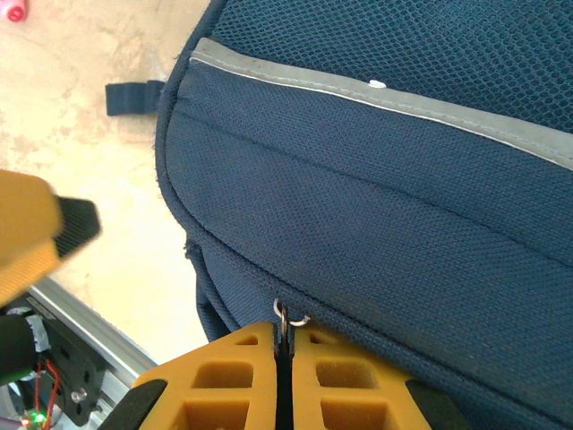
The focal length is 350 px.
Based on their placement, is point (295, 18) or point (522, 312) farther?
point (295, 18)

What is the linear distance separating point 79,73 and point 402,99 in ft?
1.070

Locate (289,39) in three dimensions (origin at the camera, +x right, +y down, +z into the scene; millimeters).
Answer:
(2, -51, 103)

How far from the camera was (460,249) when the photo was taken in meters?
0.070

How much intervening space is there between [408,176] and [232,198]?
1.73 inches

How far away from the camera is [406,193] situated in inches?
3.09

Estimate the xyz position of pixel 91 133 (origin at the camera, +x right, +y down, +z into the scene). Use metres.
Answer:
(-0.169, -0.069, 0.308)

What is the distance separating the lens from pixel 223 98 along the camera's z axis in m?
0.103

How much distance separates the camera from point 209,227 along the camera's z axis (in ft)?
0.300

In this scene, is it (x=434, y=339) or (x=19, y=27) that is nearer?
(x=434, y=339)

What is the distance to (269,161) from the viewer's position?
0.092 meters

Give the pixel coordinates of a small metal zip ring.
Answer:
[288,313]

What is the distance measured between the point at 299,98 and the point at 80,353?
1.069ft

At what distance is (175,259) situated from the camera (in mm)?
267

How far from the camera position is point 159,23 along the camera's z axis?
0.266 meters

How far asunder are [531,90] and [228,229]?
0.077 metres

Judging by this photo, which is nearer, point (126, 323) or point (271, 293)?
point (271, 293)

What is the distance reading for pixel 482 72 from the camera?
83 millimetres
